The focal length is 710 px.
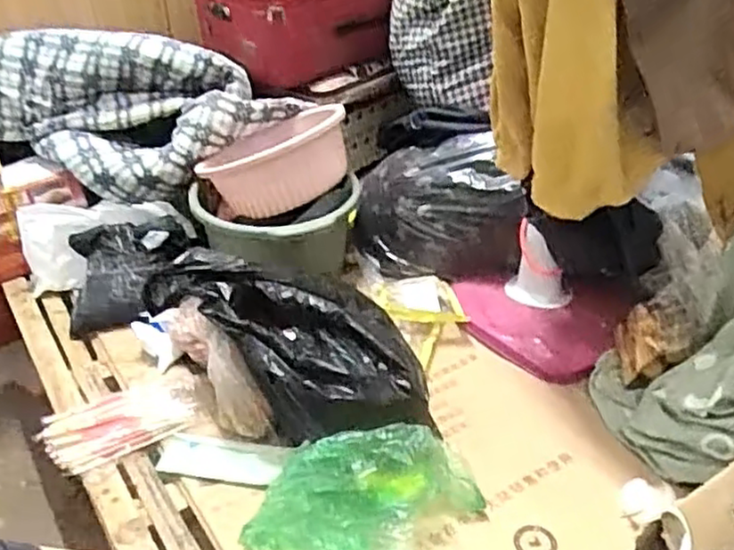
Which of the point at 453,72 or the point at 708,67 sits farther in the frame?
the point at 453,72

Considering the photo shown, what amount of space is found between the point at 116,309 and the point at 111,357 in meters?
0.132

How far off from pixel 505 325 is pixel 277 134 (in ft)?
2.254

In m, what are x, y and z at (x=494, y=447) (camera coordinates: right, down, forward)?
(0.227, 0.307, 1.272)

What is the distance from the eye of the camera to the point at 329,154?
1.474 metres

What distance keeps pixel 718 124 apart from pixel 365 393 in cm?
66.8

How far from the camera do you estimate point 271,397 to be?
117.4cm

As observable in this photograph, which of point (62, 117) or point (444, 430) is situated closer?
point (444, 430)

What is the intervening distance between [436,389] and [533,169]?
1.558ft

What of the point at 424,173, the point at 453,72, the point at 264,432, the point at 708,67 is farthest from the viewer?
the point at 453,72

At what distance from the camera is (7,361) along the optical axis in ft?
7.459

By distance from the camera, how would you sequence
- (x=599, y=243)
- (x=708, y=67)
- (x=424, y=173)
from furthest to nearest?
(x=424, y=173)
(x=599, y=243)
(x=708, y=67)

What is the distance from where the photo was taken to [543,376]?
142.3cm

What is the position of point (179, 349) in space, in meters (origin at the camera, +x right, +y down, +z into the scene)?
(-0.382, 0.152, 1.430)

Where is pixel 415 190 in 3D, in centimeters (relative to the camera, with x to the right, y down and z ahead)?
(10.7, -18.6, 157.2)

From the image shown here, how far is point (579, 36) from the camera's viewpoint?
104.3 cm

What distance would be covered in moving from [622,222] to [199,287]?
802mm

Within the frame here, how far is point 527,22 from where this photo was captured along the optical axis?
42.04 inches

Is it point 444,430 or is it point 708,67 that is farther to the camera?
point 444,430

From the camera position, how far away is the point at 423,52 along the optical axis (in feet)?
5.900

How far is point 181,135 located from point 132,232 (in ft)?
0.819

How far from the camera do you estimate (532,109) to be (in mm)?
1140

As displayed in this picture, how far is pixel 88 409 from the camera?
1.334 meters
